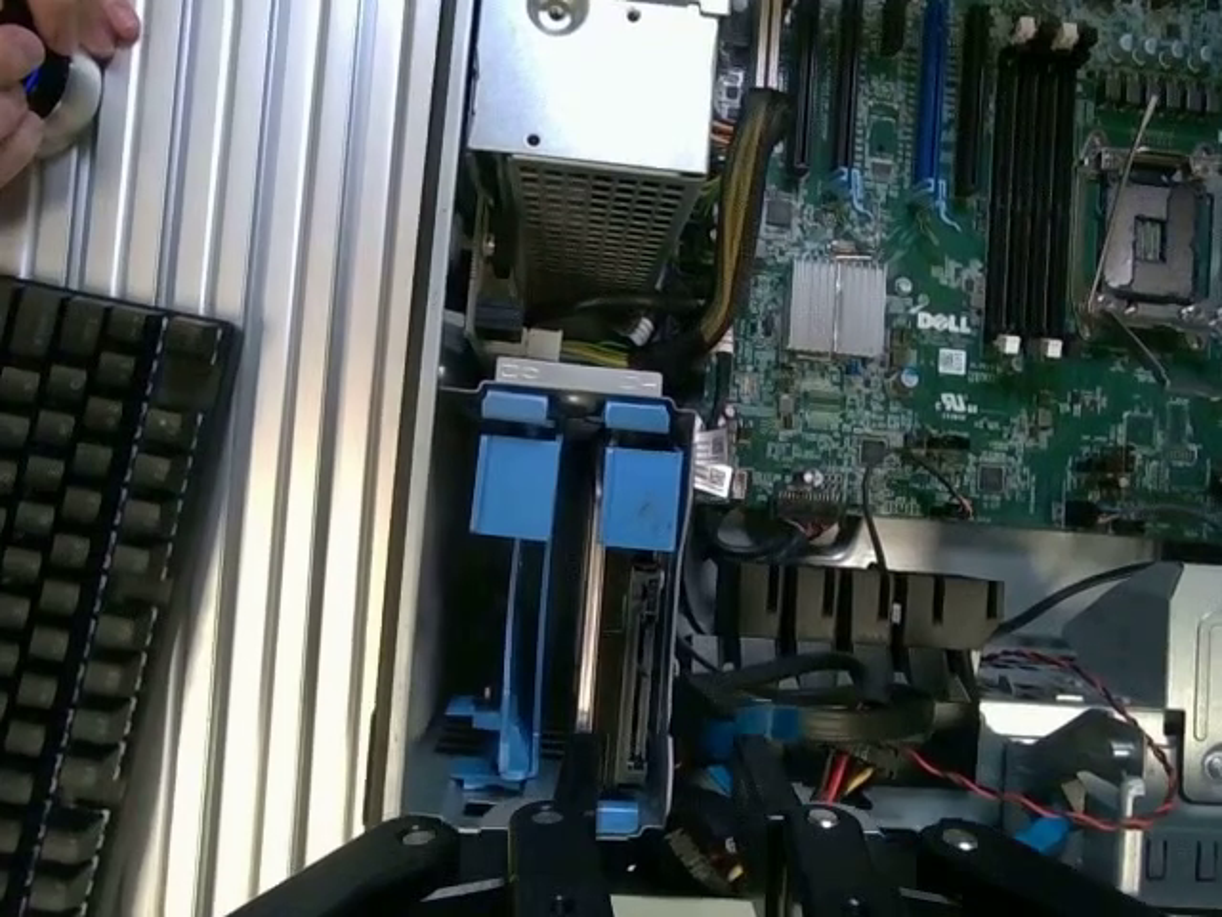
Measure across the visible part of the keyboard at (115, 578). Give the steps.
True size ≈ 21.3 cm
Endpoints: (115, 300), (115, 812)
Apparent size = 812 - 300 = 512 px
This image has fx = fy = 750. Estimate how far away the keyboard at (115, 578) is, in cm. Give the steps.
Distance from the camera = focal length * true size / apparent size = 750 * 21.3 / 512 = 31.2 cm
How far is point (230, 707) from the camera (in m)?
0.34
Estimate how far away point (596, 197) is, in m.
0.21
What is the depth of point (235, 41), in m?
0.35
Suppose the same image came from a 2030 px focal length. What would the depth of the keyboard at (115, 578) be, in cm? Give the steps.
Distance from the camera = focal length * true size / apparent size = 2030 * 21.3 / 512 = 84.5 cm
